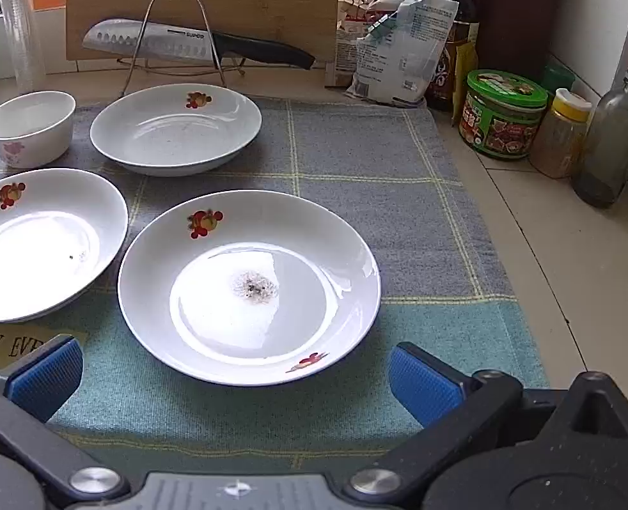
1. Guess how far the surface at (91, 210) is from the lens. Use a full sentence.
The distance from the camera to the surface at (91, 210) is 0.375 meters.
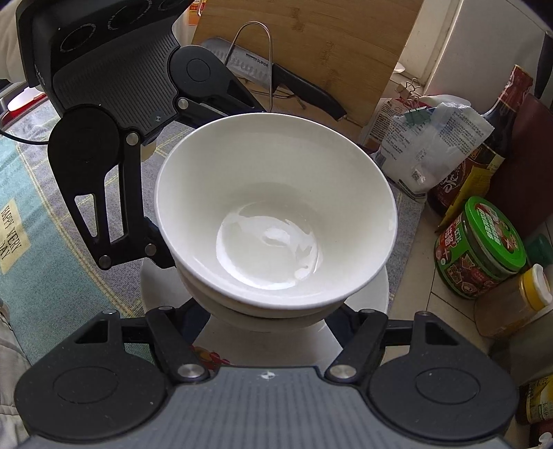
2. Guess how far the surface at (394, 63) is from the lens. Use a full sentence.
The distance from the camera to the surface at (394, 63) is 0.248 meters.
